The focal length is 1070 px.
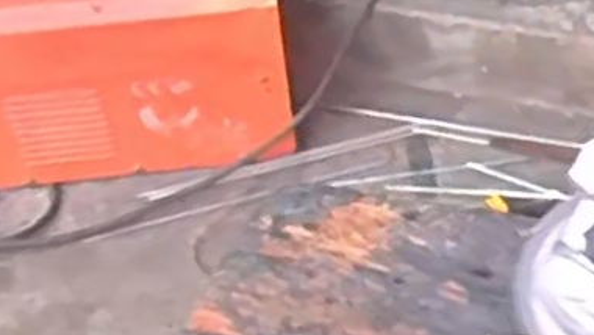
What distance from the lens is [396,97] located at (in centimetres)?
116.8

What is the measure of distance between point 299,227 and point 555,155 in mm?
631

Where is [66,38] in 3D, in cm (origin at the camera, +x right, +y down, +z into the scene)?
(-21.7, -12.2, 103.5)

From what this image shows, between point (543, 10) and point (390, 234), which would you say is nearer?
point (390, 234)

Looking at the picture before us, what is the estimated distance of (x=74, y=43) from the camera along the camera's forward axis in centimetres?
103.8

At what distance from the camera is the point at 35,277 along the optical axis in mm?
1042

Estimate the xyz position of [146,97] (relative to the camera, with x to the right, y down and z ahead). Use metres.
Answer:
(-0.148, -0.069, 1.077)

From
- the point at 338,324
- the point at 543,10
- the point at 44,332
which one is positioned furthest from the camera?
the point at 543,10

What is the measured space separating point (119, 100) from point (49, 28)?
0.322 feet

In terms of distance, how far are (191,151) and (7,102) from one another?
0.185 metres

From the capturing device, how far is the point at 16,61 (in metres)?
1.045

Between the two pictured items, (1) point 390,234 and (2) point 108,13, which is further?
(2) point 108,13

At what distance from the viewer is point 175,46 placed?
1.034 m

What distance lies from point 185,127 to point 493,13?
1.123 ft

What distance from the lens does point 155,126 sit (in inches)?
43.33

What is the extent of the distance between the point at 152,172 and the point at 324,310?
71.3 cm

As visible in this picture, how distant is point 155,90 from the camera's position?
3.506 feet

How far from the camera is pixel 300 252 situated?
469 millimetres

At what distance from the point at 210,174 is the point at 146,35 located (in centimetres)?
16.6

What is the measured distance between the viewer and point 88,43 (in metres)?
1.038

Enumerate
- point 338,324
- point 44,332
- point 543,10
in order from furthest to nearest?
point 543,10 > point 44,332 > point 338,324

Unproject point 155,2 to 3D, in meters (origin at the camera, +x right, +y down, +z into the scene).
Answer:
(-0.132, -0.155, 1.020)

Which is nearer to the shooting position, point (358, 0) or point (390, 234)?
point (390, 234)
